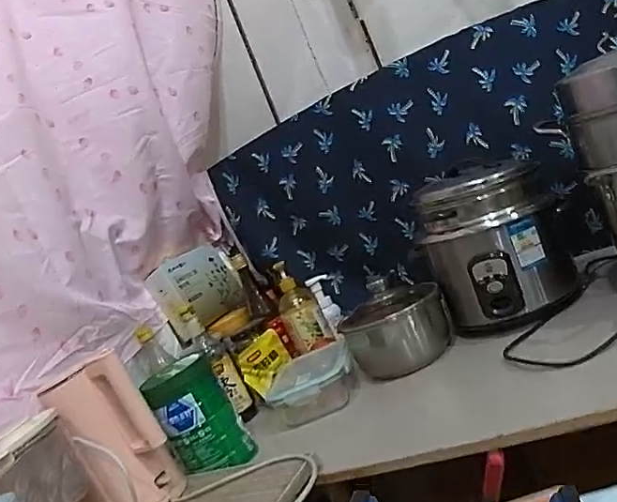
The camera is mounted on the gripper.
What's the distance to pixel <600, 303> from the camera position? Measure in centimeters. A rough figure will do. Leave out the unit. 85
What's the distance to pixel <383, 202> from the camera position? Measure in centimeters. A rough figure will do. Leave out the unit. 125
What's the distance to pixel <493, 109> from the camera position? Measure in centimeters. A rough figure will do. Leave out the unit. 108
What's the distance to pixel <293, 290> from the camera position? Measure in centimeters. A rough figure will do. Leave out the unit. 119
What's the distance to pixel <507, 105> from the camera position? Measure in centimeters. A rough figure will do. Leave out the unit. 107
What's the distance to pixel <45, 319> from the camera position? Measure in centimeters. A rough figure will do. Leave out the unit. 91
